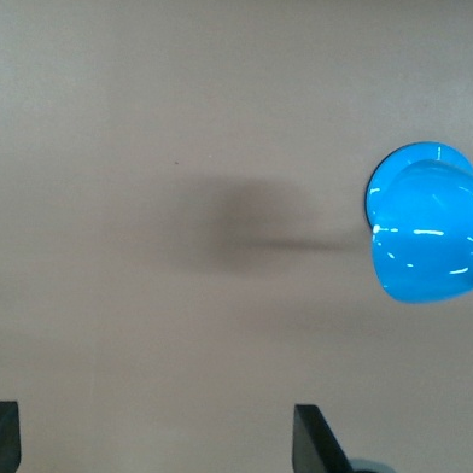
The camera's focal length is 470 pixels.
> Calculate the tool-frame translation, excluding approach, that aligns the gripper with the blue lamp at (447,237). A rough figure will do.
right: 20 centimeters and up: 4 centimeters
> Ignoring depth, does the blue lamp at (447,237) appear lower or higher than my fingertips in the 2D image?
higher
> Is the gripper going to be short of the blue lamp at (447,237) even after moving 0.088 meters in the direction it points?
yes
